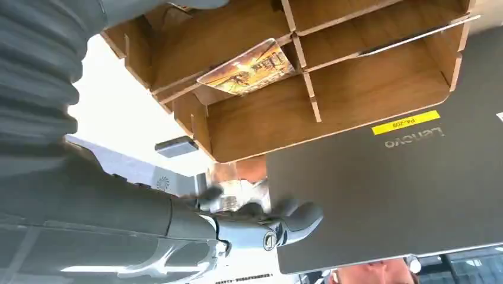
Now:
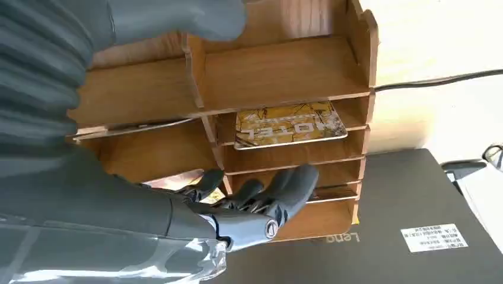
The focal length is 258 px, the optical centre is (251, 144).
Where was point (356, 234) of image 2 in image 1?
[438, 128]
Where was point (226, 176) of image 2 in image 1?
[299, 37]
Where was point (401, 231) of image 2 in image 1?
[497, 115]
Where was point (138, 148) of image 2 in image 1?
[189, 39]
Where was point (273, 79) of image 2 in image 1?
out of view
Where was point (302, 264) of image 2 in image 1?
[380, 168]
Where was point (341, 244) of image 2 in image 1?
[422, 141]
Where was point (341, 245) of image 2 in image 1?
[422, 142]
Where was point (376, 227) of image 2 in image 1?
[463, 117]
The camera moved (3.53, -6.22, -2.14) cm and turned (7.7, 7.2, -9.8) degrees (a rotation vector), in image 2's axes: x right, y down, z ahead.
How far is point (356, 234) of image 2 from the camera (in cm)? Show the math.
Match in image 1: (438, 128)
Lens distortion: small
Corrected for the turn = (438, 128) rotated by (-7.7, -7.2, 9.8) degrees = (391, 190)
Shift in y = 190 - 234 = -44 px
Pixels from centre = 190 - 144 = 46 px
Depth = (focal length · move down - pixels from centre · move ahead) / shift = (258 · (-6.22) - 46 · (-2.14)) / (-44) = (-1604.76 - (-98.44)) / (-44) = -1506.32 / (-44) = 34.2 cm
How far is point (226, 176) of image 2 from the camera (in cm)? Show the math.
Match in image 1: (299, 37)
Lens distortion: small
Corrected for the turn = (299, 37) rotated by (-7.7, -7.2, 9.8) degrees = (278, 83)
Shift in y = 83 - 176 = -93 px
Pixels from centre = 83 - 144 = -61 px
Depth = (focal length · move down - pixels from centre · move ahead) / shift = (258 · (-6.22) - (-61) · (-2.14)) / (-93) = (-1604.76 - 130.54) / (-93) = -1735.3 / (-93) = 18.7 cm
